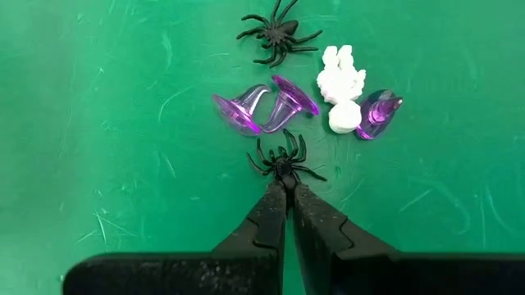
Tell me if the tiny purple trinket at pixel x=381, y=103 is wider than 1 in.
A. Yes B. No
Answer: B. No
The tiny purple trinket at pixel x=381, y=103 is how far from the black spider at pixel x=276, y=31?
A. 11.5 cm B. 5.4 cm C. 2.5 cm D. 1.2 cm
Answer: B. 5.4 cm
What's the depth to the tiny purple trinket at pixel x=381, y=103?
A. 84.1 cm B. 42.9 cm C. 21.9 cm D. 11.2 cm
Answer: D. 11.2 cm
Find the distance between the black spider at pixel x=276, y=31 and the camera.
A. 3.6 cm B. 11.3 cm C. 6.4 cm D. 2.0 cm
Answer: B. 11.3 cm
